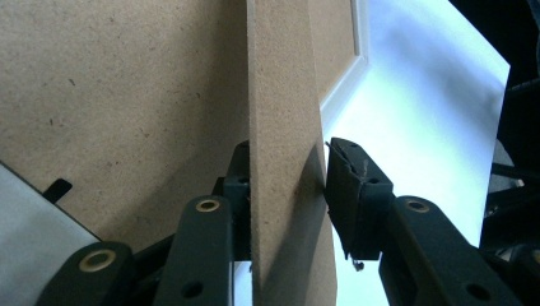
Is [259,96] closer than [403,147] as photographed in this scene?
Yes

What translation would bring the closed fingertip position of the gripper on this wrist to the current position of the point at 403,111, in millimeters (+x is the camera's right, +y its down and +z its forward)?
(118, -48, 151)

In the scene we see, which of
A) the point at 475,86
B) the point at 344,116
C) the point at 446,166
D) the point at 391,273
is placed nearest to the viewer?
the point at 391,273

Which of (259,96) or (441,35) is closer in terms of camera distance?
(259,96)

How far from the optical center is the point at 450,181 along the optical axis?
25.8 centimetres

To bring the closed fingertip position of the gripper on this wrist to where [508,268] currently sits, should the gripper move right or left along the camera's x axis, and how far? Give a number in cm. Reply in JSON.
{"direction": "right", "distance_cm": 4.0}

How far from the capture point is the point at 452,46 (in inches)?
14.15

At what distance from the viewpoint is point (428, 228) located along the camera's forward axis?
0.06 meters

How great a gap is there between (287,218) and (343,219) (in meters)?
0.02

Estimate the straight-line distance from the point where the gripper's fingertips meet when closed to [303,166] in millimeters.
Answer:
22

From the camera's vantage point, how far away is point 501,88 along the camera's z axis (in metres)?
0.38

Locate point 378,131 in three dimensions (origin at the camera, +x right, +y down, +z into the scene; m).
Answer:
(0.095, -0.019, 0.240)

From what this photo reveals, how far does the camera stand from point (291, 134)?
0.09 m

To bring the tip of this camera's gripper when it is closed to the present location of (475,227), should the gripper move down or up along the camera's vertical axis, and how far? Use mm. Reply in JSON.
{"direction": "down", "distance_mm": 60}

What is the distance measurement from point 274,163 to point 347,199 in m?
0.02

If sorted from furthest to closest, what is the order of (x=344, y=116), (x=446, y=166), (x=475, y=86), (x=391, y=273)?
(x=475, y=86) > (x=446, y=166) > (x=344, y=116) > (x=391, y=273)

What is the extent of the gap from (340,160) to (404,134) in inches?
7.72

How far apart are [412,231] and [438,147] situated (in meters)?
0.25

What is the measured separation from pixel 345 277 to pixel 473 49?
1.260 feet

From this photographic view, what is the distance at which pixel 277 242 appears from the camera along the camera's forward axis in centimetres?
7.3

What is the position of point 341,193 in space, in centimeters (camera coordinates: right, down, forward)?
(2.2, 1.2, 8.3)

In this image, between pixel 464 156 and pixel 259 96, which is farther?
pixel 464 156

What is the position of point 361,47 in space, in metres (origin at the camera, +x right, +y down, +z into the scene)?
(0.085, -0.099, 0.257)

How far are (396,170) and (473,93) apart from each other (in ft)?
0.65

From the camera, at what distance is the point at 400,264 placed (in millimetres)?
65

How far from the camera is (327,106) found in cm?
22.2

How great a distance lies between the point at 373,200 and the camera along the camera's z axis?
0.241 feet
